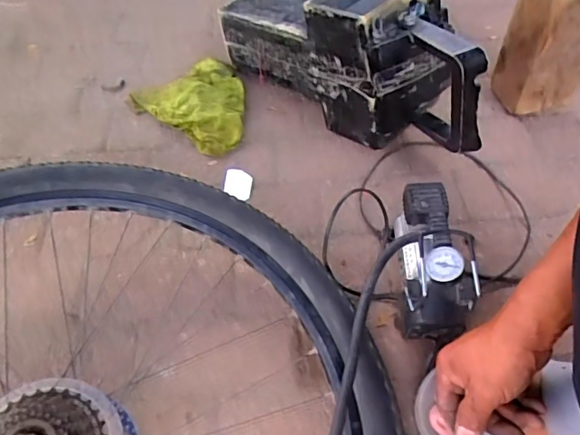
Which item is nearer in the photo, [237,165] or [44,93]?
[237,165]

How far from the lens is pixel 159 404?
0.565m

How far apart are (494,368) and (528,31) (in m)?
0.488

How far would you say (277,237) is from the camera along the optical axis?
1.956 ft

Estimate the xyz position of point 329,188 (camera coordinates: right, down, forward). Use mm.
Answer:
(57, -41, 718)

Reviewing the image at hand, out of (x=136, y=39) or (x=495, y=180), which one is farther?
(x=136, y=39)

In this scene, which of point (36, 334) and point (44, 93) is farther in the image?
point (44, 93)

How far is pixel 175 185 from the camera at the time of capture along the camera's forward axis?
61.4 centimetres

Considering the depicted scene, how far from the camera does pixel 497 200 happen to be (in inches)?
27.42

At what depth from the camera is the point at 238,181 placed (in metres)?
0.747

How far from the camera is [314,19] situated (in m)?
0.654

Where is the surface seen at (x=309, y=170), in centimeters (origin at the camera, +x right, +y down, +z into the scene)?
(3.0, -7.1, 75.4)

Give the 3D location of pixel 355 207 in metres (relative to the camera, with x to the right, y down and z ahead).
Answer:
(0.092, -0.015, 0.710)

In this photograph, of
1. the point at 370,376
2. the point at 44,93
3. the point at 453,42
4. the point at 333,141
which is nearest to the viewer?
the point at 370,376

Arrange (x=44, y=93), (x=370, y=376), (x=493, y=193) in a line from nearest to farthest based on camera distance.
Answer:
(x=370, y=376) → (x=493, y=193) → (x=44, y=93)

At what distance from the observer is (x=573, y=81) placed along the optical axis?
0.764m

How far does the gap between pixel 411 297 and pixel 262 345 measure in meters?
0.190

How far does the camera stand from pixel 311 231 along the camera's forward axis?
685 millimetres

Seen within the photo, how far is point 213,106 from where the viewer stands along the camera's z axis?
2.589ft

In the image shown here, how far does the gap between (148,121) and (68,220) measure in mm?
219

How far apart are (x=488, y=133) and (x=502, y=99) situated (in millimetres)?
69

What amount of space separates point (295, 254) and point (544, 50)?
1.504 feet

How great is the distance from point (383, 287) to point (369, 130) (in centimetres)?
22.6
